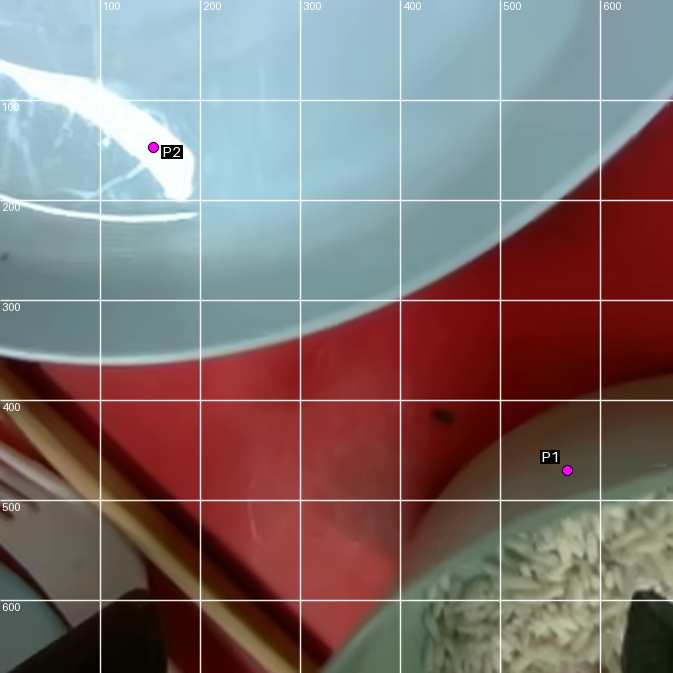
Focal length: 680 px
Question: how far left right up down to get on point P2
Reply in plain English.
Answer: The move is 3.4 centimeters left and 6.1 centimeters up.

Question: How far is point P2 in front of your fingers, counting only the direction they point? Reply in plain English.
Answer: 2.9 centimeters along the approach axis.

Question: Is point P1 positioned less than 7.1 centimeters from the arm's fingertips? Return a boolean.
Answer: true

